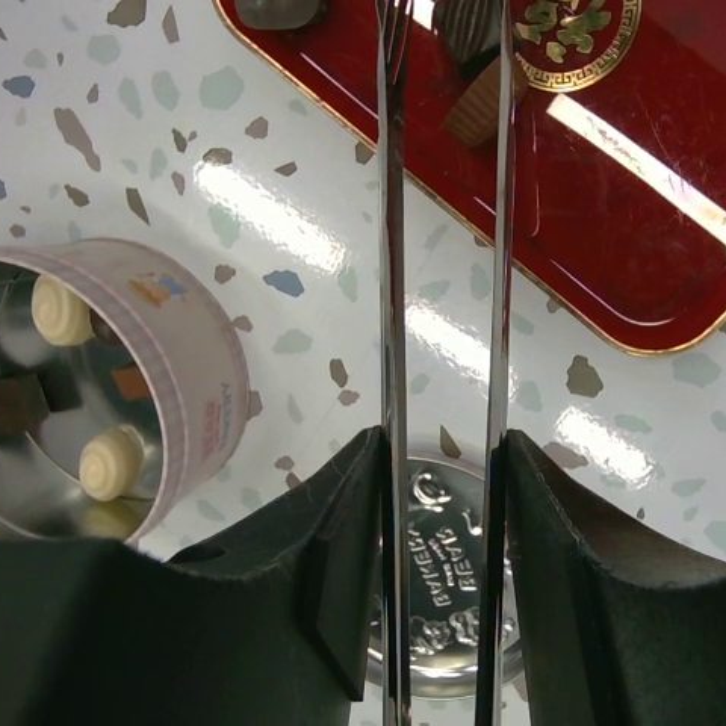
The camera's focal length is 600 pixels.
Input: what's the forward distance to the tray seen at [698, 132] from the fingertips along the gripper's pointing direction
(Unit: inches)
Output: Approx. 5.2 in.
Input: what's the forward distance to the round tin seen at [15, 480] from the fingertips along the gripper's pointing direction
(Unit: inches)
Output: Approx. 2.5 in.
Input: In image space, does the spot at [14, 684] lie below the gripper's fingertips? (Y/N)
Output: Y.
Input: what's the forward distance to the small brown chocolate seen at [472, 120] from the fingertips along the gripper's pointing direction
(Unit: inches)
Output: Approx. 5.0 in.
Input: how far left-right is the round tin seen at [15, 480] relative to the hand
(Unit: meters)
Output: Something like 0.216 m left.
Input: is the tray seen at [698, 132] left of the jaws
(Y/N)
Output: N.
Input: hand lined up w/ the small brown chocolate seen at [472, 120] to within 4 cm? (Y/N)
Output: Y.
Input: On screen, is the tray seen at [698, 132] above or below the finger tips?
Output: In the photo, the tray seen at [698, 132] is above the finger tips.
